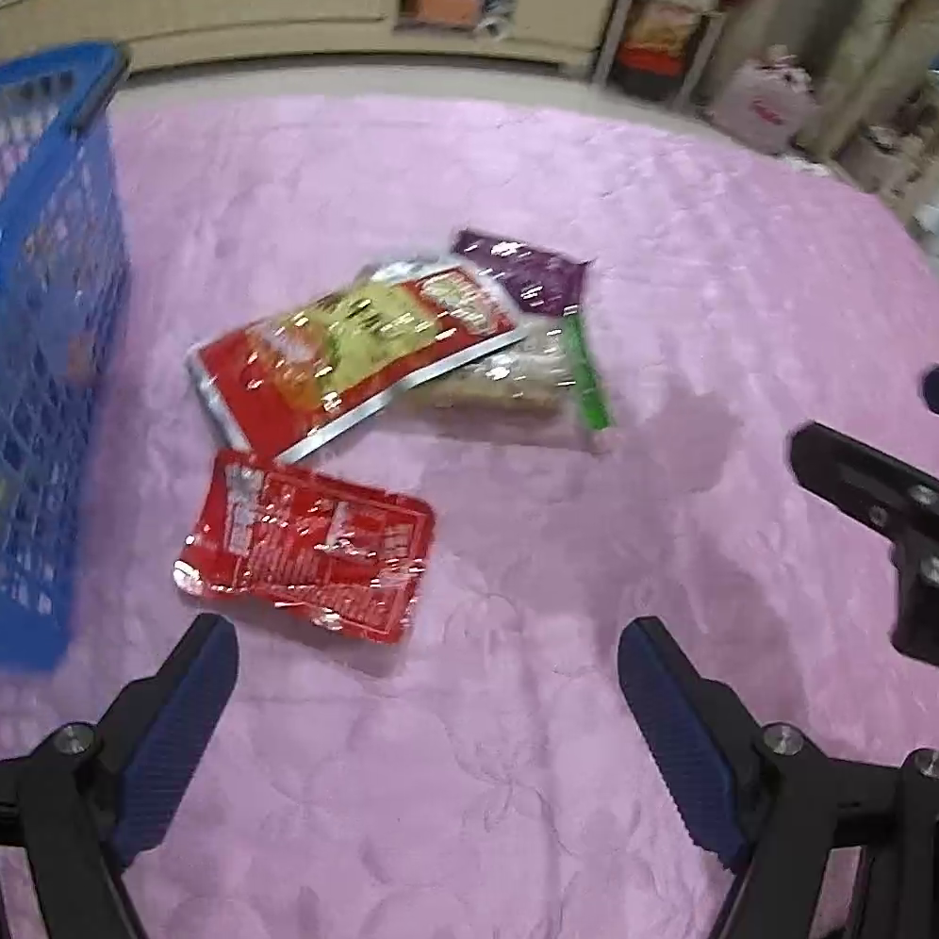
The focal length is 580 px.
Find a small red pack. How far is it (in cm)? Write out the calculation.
Pixel: (312, 552)
Opposite edges: (198, 518), (422, 578)
Apparent size = √((422 - 198)² + (578 - 518)²) = 232 px
Real size ≈ 8.0 cm
Depth = focal length · real size / apparent size = 580 · 8.0 / 232 = 20.0 cm
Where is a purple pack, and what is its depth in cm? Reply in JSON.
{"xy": [523, 270], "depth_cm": 27.4}
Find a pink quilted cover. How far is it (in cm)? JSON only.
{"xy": [510, 819], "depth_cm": 16.2}
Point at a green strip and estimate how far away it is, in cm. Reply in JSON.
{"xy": [588, 377], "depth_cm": 22.7}
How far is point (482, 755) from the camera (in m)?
0.171
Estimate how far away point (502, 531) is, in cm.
20.9
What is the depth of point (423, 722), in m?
0.175
